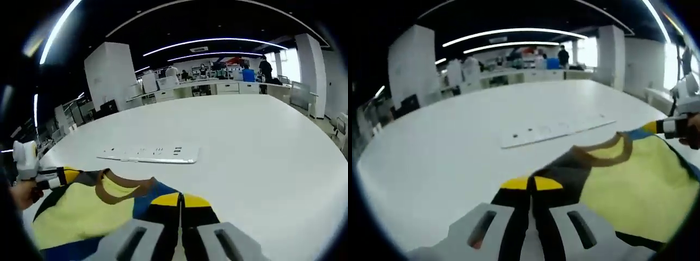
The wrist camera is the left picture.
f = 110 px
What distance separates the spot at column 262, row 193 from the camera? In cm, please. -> 10.8cm from the camera.
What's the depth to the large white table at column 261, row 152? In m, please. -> The depth is 0.172m.
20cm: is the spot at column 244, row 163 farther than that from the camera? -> nope
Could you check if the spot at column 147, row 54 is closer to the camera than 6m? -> yep
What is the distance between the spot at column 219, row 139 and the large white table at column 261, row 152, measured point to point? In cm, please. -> Looks like 9.9cm.
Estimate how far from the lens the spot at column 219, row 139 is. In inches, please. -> Maybe 9.6in.
